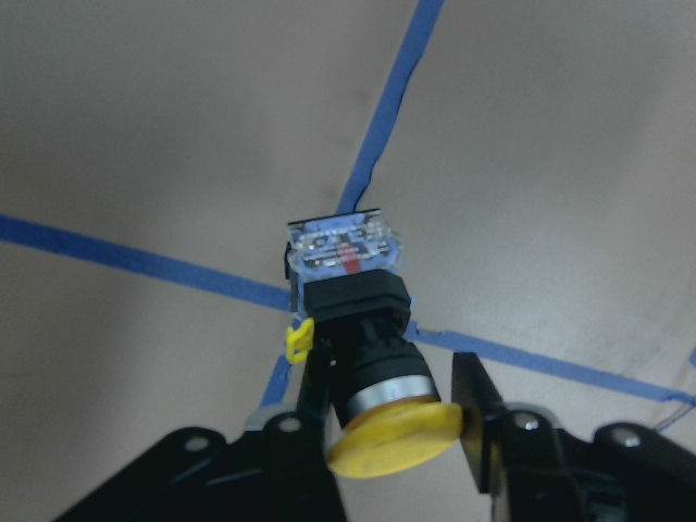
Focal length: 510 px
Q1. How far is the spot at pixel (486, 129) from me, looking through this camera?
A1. roughly 22.1 cm

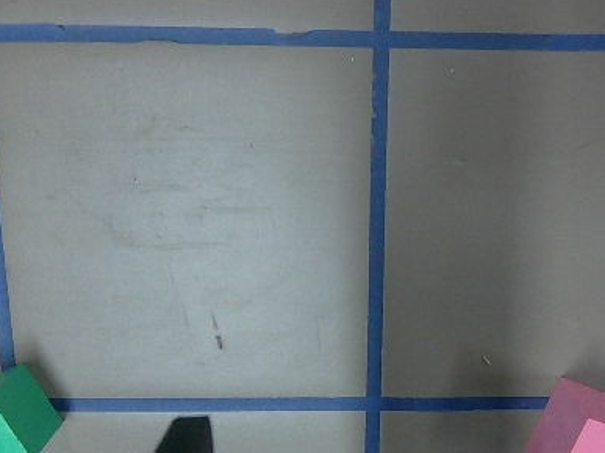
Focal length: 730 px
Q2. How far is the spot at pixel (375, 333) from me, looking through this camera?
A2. roughly 47.3 cm

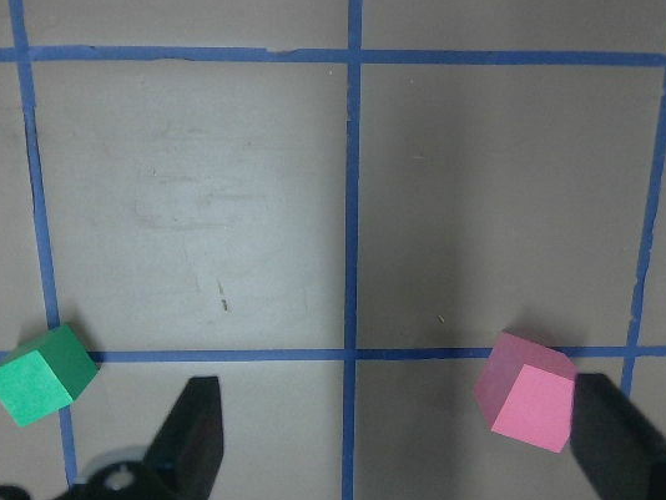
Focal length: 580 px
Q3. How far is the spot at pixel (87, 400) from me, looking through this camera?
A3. roughly 49.3 cm

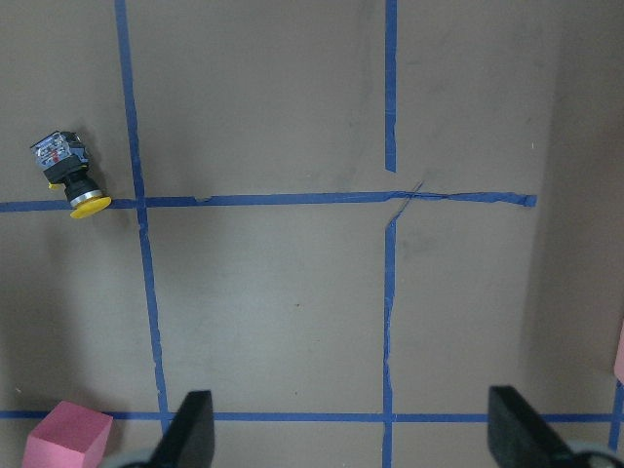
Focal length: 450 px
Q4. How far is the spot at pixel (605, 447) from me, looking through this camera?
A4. roughly 47.4 cm

